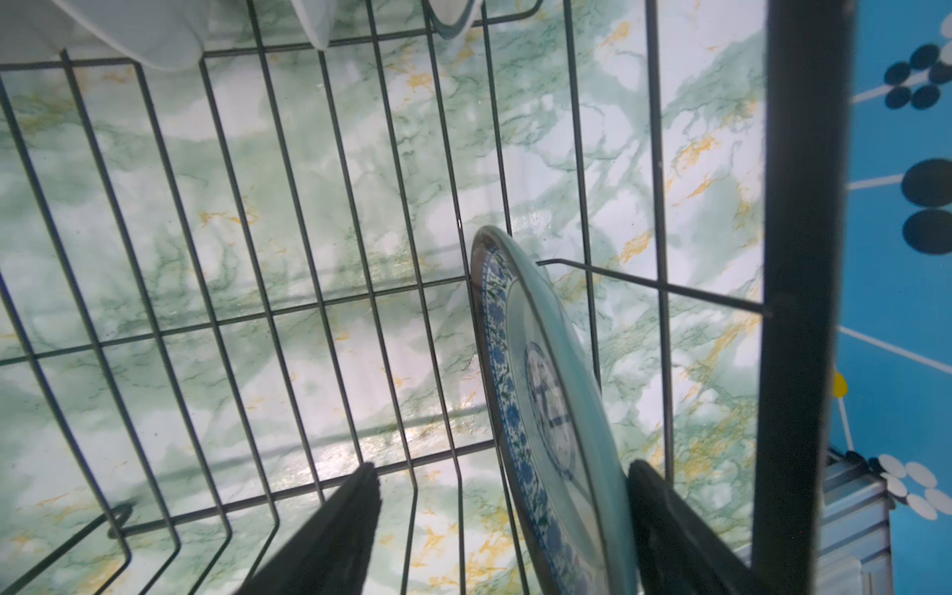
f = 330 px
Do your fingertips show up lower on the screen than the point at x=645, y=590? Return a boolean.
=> False.
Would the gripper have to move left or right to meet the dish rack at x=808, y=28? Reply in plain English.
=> In this image, the dish rack at x=808, y=28 sits on the gripper's right.
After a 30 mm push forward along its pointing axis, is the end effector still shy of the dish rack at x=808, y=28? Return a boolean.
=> False
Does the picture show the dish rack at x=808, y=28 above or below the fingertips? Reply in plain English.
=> In the picture, the dish rack at x=808, y=28 is above the fingertips.
